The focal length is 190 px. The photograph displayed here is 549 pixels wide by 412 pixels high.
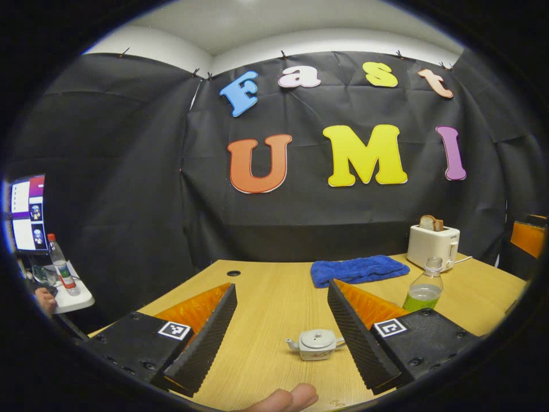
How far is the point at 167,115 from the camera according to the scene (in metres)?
0.729

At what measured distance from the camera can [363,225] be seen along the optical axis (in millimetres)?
629

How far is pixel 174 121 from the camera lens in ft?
2.525

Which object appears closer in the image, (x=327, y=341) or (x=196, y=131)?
(x=327, y=341)

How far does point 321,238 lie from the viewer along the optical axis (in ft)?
2.217

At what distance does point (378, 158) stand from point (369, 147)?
6.1cm

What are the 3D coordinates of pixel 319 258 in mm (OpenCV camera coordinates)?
(180, 237, 685)

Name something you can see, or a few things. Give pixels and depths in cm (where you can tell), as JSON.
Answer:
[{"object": "folded blue towel", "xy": [359, 269], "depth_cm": 49.7}, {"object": "teapot", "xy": [317, 344], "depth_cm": 18.2}, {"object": "water bottle", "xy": [424, 285]}, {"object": "wooden table", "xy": [280, 292], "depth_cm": 46.5}, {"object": "white toaster", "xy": [433, 245], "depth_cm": 38.8}]

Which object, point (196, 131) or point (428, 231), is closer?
point (428, 231)

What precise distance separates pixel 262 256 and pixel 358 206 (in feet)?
1.486

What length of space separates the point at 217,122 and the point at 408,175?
3.071 feet

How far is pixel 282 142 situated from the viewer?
73.9 cm

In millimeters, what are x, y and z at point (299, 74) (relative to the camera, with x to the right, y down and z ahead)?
(126, -807, 734)

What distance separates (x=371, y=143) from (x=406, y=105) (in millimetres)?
355

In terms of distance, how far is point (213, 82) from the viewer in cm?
86.1

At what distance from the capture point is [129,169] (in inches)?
22.70

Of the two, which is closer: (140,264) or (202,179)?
(140,264)

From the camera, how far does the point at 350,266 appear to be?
529 mm
